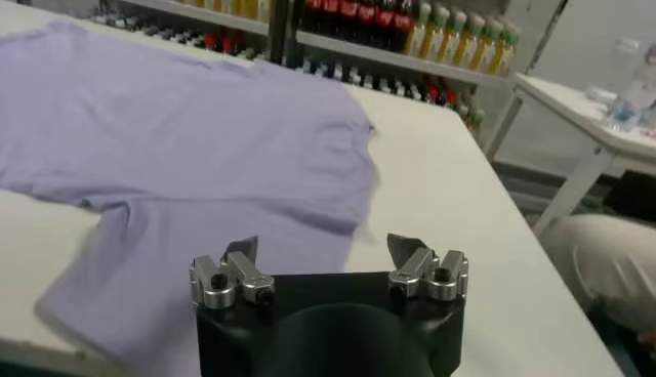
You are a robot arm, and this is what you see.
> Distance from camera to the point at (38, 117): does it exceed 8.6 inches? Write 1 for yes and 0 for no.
1
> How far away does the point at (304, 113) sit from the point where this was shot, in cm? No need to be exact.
Approx. 51 centimetres.
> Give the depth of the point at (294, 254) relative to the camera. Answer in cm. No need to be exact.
Approx. 27 centimetres.
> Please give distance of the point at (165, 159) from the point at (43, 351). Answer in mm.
Approx. 197 millimetres.
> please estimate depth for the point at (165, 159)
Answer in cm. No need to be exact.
Approx. 34 centimetres.
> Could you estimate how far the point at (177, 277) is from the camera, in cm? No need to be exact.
Approx. 23 centimetres.
